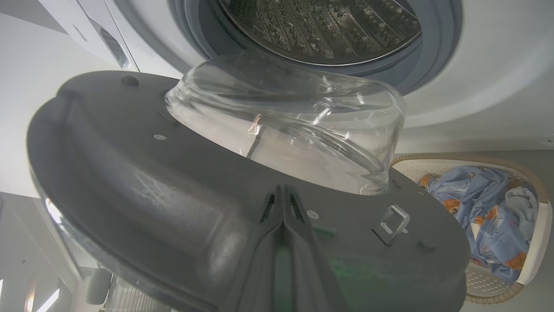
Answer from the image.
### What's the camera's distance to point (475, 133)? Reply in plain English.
About 12.8 inches.

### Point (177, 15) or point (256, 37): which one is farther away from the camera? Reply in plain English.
Point (256, 37) is deeper.

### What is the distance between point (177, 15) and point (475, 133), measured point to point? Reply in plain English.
Close to 18.1 inches.

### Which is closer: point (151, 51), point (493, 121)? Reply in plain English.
The nearer one is point (493, 121).

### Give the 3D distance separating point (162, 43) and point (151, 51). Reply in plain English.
1.6 inches or so.

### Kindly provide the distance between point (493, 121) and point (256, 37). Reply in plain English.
Estimated: 14.5 inches.

